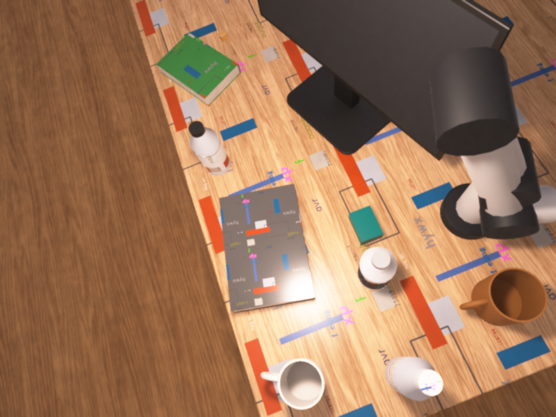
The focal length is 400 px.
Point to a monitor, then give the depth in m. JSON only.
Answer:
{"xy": [377, 61], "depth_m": 0.683}

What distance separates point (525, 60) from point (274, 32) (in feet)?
1.95

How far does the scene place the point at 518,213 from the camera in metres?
0.64

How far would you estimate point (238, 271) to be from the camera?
792mm

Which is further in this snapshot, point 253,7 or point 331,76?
point 253,7

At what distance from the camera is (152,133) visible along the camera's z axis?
1918 millimetres

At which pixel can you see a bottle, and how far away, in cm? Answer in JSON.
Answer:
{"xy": [208, 149], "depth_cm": 80.3}

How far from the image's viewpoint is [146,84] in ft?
6.64

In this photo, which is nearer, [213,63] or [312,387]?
[312,387]

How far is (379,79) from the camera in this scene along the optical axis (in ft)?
2.36

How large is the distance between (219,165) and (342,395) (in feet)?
1.69

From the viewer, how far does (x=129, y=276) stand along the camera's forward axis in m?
1.69

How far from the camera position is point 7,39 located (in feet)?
7.45

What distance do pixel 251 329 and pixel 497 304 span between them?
461 millimetres

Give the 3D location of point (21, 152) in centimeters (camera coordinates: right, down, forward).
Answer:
(-126.7, -27.7, 198.4)

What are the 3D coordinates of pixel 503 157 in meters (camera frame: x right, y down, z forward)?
(0.283, -0.064, 0.504)

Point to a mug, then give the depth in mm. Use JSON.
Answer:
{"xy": [299, 382], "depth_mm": 736}

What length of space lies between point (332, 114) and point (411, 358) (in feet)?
1.79

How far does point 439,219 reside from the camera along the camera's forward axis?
0.81 meters

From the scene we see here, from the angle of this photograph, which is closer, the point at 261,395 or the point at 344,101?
the point at 261,395
